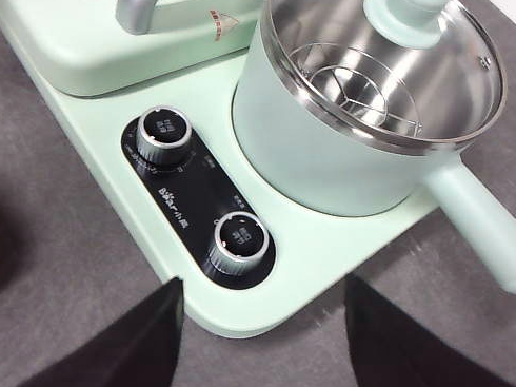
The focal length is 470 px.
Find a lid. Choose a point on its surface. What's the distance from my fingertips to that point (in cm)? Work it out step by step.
Where the fingertips would meet: at (267, 292), depth ≈ 12.3 cm
Lid: at (331, 26), depth ≈ 34.7 cm
Forward = object depth - fingertip depth = 34.7 - 12.3 = 22.4 cm
Right of the fingertips ≈ 4.8 cm
Down from the fingertips ≈ -14.0 cm
Total distance = sqrt(forward^2 + right^2 + down^2) = sqrt(22.4^2 + 4.8^2 + (-14.0)^2) = 26.8 cm
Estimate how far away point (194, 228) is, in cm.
28.6
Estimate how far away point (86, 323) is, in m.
0.294
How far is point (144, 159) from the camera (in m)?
0.300
